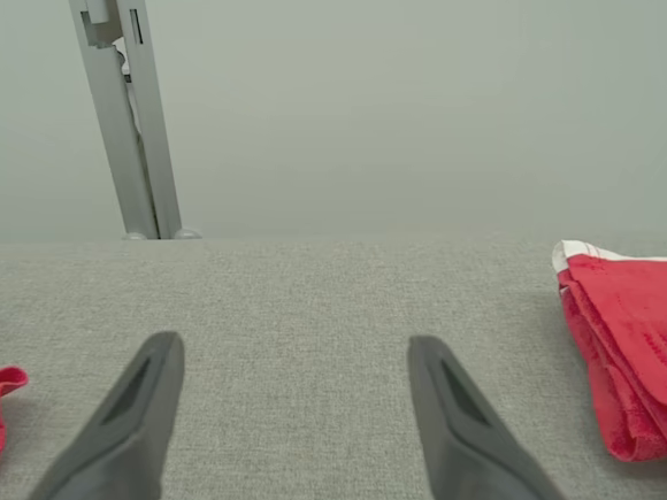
Looking through the camera, the point at (125, 306) is about 0.328 m away.
Looking through the camera, the point at (216, 71) is about 0.654 m away.
Looking through the camera, the point at (20, 297) is about 0.337 m away.
Looking through the camera, the point at (207, 174) is about 0.710 m away.
Looking through the camera, the point at (70, 372) is about 0.269 m away.
Looking through the camera, the point at (627, 474) is about 0.227 m away.
The direct distance between the point at (20, 297) and the point at (125, 306) works out to 0.073 m.
In this image, the depth of the point at (297, 308) is roughly 0.326 m.
